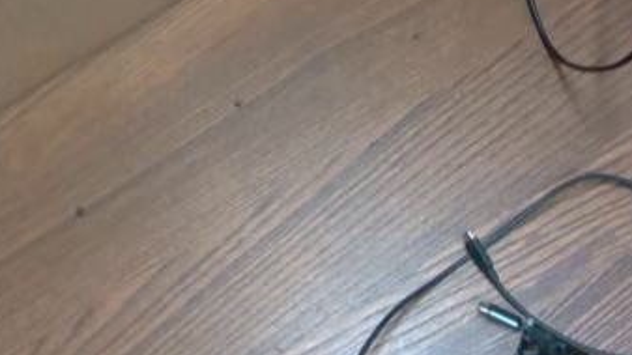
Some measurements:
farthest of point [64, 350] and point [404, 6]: Point [404, 6].
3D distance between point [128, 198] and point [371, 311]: 24.2 cm.
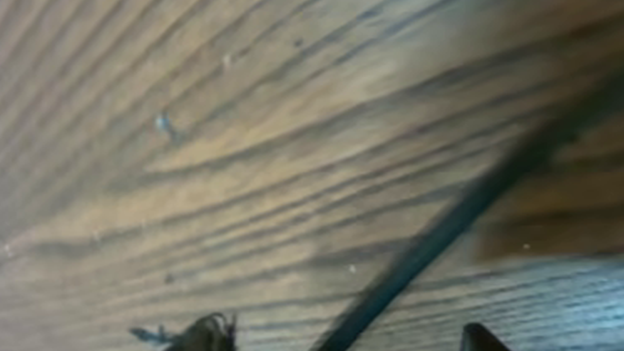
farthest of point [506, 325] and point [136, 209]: Point [136, 209].
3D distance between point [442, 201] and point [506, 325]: 3.0 cm.
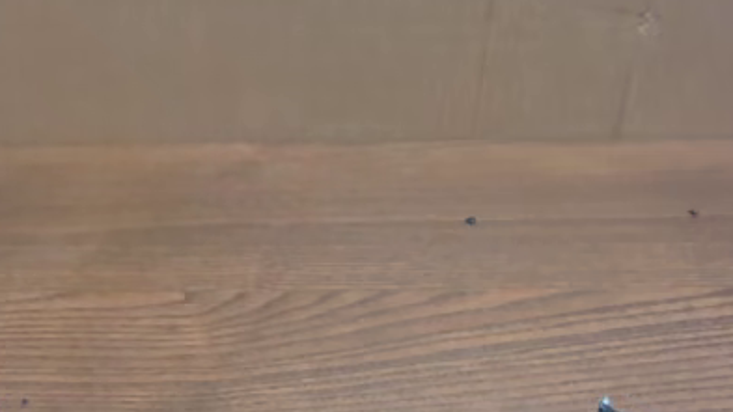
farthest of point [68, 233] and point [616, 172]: Point [616, 172].
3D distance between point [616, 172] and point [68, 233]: 48.0 cm.
